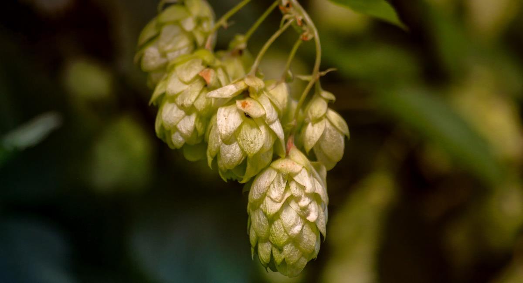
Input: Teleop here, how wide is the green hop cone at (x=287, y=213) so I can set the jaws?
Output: 2.1 cm
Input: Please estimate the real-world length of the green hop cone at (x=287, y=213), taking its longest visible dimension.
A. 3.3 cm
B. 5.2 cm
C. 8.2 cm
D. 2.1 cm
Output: A
